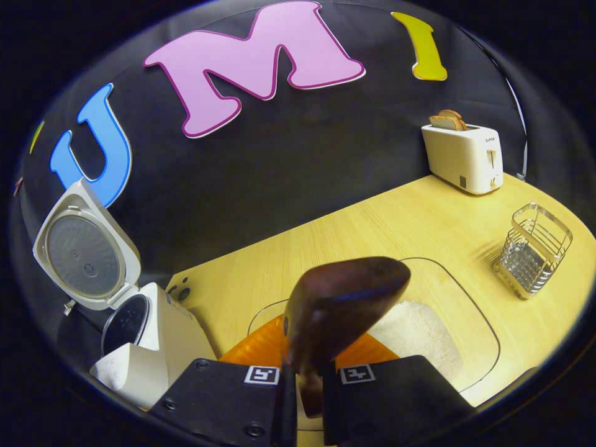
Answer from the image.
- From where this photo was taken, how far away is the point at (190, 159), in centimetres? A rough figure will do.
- 33 centimetres
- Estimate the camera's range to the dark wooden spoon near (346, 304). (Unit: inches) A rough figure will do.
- 2 inches
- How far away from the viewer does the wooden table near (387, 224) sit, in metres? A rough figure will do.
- 0.41 metres
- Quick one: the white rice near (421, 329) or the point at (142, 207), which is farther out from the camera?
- the point at (142, 207)
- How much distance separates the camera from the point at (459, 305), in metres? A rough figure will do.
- 0.19 metres
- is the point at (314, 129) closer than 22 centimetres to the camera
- no
